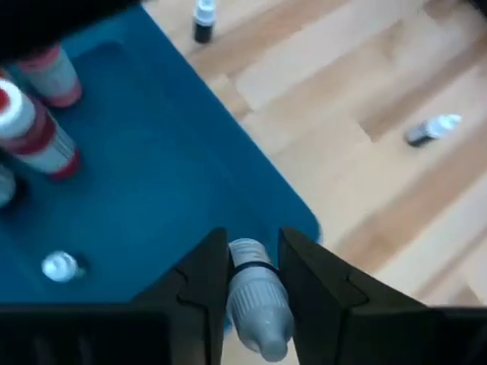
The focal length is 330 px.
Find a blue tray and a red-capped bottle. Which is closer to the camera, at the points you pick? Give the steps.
Blue tray: pixel (178, 177), depth ~ 27.6 cm
Red-capped bottle: pixel (8, 115), depth ~ 16.8 cm
Comparison: 16.8 < 27.6
Closer: red-capped bottle
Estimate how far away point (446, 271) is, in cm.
29.6
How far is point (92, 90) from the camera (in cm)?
28.1
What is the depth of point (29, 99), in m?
0.178
